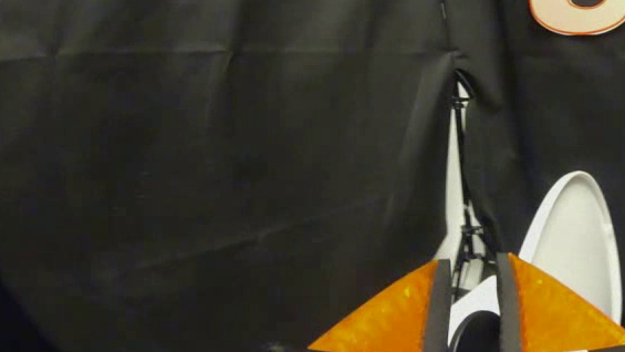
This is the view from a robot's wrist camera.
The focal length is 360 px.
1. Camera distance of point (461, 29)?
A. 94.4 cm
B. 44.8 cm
A
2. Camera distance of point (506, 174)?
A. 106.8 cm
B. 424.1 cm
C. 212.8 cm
A
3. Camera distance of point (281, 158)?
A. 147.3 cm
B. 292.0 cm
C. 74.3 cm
C
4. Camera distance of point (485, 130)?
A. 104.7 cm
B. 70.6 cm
A
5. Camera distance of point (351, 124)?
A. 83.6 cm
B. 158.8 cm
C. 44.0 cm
A
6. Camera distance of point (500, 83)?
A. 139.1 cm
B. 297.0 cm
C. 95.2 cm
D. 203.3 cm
C
